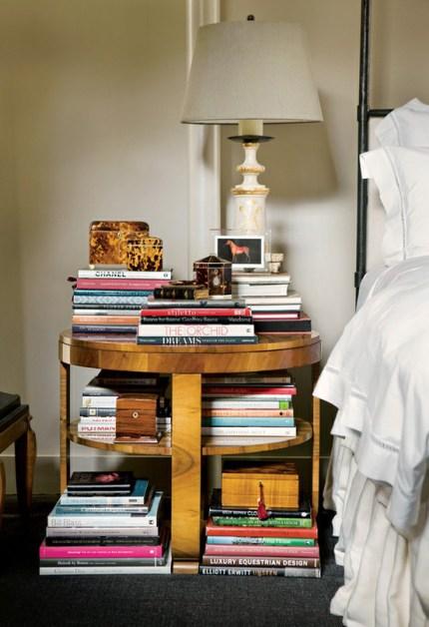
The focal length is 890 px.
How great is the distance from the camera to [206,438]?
7.38 ft

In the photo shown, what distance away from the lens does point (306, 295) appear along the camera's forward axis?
115 inches

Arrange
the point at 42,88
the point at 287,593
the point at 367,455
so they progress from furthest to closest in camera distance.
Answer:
the point at 42,88
the point at 287,593
the point at 367,455

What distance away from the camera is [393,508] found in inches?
59.6

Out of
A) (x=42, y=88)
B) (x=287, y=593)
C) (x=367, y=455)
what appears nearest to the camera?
(x=367, y=455)

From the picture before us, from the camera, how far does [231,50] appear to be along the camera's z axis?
2.33 metres

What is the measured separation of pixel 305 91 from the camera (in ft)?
7.79

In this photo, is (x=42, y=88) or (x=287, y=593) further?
(x=42, y=88)

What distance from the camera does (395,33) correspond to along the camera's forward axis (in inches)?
112

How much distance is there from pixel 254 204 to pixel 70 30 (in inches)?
33.5

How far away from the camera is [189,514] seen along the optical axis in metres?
2.18

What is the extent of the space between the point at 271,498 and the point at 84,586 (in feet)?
1.68

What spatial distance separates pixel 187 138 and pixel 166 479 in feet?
3.64

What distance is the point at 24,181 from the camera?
283 centimetres

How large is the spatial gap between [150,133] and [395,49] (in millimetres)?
828

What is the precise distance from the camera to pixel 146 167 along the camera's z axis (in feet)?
9.31

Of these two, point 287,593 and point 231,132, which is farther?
point 231,132

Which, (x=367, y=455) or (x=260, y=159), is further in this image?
(x=260, y=159)

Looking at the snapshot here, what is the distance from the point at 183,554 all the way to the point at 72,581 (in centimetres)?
28

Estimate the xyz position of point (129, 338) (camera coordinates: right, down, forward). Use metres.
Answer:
(-0.21, 0.06, 2.22)

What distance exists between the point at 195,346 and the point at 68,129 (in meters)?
1.05

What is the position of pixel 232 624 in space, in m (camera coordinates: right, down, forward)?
(0.04, 0.67, 1.92)

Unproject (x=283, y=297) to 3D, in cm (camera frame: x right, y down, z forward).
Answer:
(18, -4, 229)
